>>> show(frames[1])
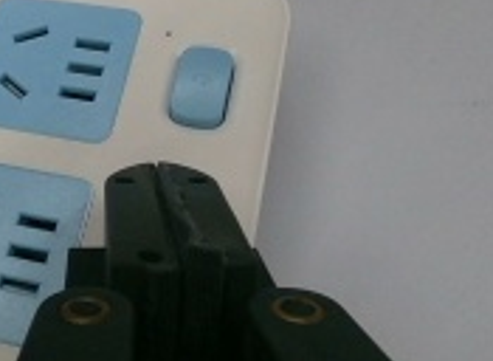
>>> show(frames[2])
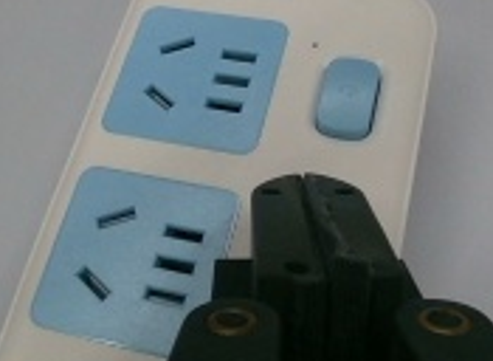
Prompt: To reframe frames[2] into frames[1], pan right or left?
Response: right

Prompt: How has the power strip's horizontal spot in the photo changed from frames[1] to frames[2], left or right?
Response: right

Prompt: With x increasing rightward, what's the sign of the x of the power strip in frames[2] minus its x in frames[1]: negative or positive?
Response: positive

